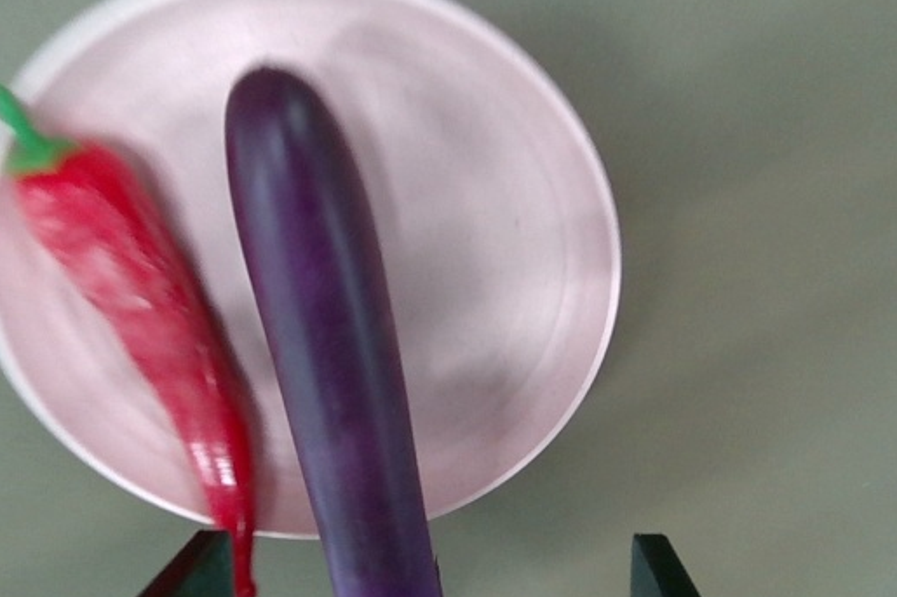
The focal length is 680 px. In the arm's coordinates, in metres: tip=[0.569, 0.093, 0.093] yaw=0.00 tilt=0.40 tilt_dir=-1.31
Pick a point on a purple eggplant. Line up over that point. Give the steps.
Purple eggplant: pixel (300, 199)
Where the gripper would land: (419, 347)
Offset right in the image ≈ -0.026 m
Offset up in the image ≈ 0.079 m
Image right, in the arm's axes = (cos(yaw), sin(yaw)) = (cos(0.00), sin(0.00)) = (1.000, 0.000)
Image up, in the arm's axes = (-sin(yaw), cos(yaw)) = (0.000, 1.000)
Move = offset right · image right + offset up · image up = -0.026 · (1.000, 0.000) + 0.079 · (0.000, 1.000) = (-0.026, 0.079) m
Goal = tip + move = (0.569, 0.093) + (-0.026, 0.079) = (0.543, 0.172) m
Length of the move = √((-0.026)² + 0.079²) = 0.083 m
Lined up before moving (within 0.02 m)? 0.083 ≥ 0.02, so no
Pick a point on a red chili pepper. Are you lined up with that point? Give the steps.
Red chili pepper: pixel (82, 199)
Where the gripper would land: (419, 347)
Offset right in the image ≈ -0.089 m
Offset up in the image ≈ 0.072 m
Image right, in the arm's axes = (cos(yaw), sin(yaw)) = (cos(0.00), sin(0.00)) = (1.000, 0.000)
Image up, in the arm's axes = (-sin(yaw), cos(yaw)) = (0.000, 1.000)
Move = offset right · image right + offset up · image up = -0.089 · (1.000, 0.000) + 0.072 · (0.000, 1.000) = (-0.089, 0.072) m
Goal = tip + move = (0.569, 0.093) + (-0.089, 0.072) = (0.480, 0.165) m
Length of the move = √((-0.089)² + 0.072²) = 0.114 m
Lined up (within 0.02 m)? 0.114 ≥ 0.02, so no
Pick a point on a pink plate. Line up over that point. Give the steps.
Pink plate: pixel (481, 171)
Where the gripper would land: (419, 347)
Offset right in the image ≈ 0.023 m
Offset up in the image ≈ 0.065 m
Image right, in the arm's axes = (cos(yaw), sin(yaw)) = (cos(0.00), sin(0.00)) = (1.000, 0.000)
Image up, in the arm's axes = (-sin(yaw), cos(yaw)) = (0.000, 1.000)
Move = offset right · image right + offset up · image up = 0.023 · (1.000, 0.000) + 0.065 · (0.000, 1.000) = (0.023, 0.065) m
Goal = tip + move = (0.569, 0.093) + (0.023, 0.065) = (0.592, 0.158) m
Length of the move = √(0.023² + 0.065²) = 0.069 m
Lined up before moving (within 0.02 m)? 0.069 ≥ 0.02, so no
